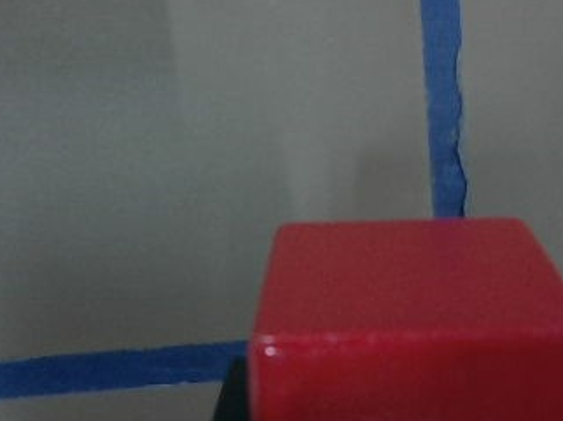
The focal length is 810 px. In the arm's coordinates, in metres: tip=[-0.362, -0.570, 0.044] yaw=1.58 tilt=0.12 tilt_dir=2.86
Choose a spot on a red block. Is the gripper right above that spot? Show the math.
Red block: at (420, 350)
Where the gripper would land: (405, 398)
Error right in the picture ~ -0.001 m
Error up in the picture ~ 0.021 m
Picture right, in the arm's axes = (cos(yaw), sin(yaw)) = (cos(1.58), sin(1.58)) = (-0.009, 1.000)
Picture up, in the arm's axes = (-sin(yaw), cos(yaw)) = (-1.000, -0.009)
Move = error right * picture right + error up * picture up = -0.001 * (-0.009, 1.000) + 0.021 * (-1.000, -0.009) = (-0.021, -0.001) m
Target = tip + move = (-0.362, -0.570) + (-0.021, -0.001) = (-0.383, -0.571) m
Distance to move = sqrt((-0.021)**2 + (-0.001)**2) = 0.021 m
Lined up (within 0.02 m)? 0.021 >= 0.02, so no
